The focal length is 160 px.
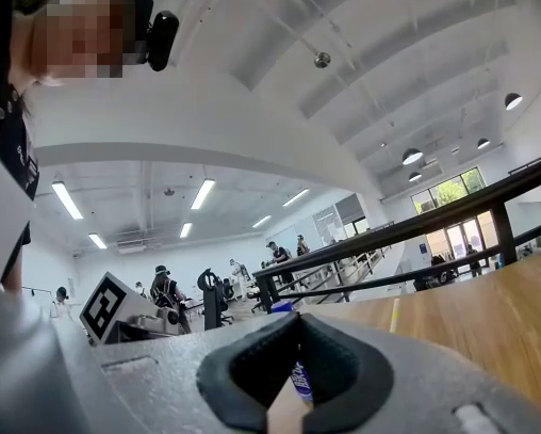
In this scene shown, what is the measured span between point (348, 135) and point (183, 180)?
176.36 inches

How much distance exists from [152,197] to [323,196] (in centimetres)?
521.1

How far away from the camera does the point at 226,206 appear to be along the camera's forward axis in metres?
5.772

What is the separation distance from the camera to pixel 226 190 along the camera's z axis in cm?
489.9

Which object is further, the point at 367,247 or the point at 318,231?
the point at 318,231

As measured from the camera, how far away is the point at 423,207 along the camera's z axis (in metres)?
4.501

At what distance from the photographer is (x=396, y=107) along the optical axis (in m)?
2.906

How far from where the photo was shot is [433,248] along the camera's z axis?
4.783 m

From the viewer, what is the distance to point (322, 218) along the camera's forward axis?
5.354 m

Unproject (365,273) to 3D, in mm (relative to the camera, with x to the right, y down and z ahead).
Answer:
(1945, 1145, 2829)

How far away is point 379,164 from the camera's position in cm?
520.8

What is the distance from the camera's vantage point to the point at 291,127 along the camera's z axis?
2.678 metres

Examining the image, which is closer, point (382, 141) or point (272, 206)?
point (382, 141)

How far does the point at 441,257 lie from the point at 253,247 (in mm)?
8000

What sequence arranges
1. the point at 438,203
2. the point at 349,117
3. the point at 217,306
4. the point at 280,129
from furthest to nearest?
the point at 438,203
the point at 349,117
the point at 280,129
the point at 217,306

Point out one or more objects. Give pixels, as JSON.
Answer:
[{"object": "straw", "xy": [395, 315]}]

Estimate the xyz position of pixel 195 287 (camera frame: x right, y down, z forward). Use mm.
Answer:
(-2843, 2521, 5494)

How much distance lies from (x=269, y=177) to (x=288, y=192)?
122.6 centimetres
